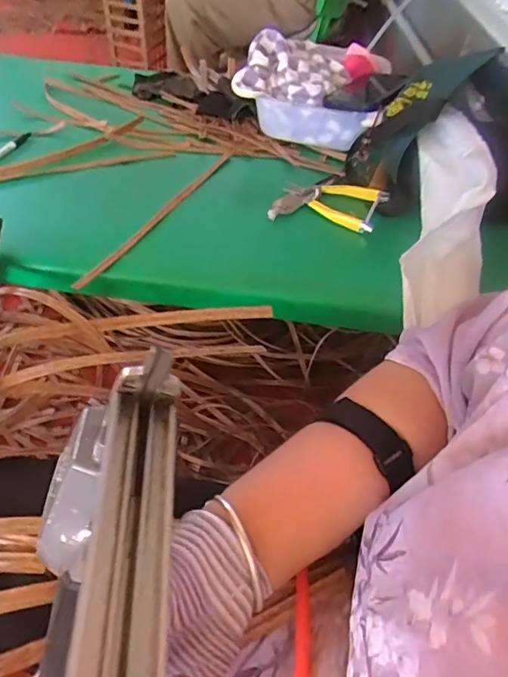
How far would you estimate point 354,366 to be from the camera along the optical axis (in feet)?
3.367

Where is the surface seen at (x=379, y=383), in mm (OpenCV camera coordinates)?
(86, 31, 345)

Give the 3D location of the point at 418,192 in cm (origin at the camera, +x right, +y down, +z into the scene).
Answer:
(20.0, -17.8, 61.4)

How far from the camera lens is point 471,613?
185mm

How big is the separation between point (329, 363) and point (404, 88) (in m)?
0.523

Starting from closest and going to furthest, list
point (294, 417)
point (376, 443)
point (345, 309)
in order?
point (376, 443), point (345, 309), point (294, 417)

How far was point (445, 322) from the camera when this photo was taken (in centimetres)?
35.5

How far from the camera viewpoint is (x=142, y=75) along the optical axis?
869 mm

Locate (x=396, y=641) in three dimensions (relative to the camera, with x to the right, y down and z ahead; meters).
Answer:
(0.057, 0.122, 0.203)

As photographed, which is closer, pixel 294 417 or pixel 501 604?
pixel 501 604

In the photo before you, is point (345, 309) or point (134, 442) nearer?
point (134, 442)

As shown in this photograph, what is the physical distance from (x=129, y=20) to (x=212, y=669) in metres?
1.646

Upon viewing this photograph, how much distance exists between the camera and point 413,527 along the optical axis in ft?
0.756

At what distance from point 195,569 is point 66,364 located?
219 mm

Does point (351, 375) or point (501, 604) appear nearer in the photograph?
point (501, 604)

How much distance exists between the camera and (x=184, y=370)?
1.036 meters

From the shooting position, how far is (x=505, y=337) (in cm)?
27.2

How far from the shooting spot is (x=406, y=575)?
0.719 ft

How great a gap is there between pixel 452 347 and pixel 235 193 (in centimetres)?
40.2

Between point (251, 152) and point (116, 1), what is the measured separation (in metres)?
1.054

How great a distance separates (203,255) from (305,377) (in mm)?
504

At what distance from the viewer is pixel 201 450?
0.949 metres

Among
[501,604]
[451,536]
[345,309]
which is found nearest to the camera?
[501,604]
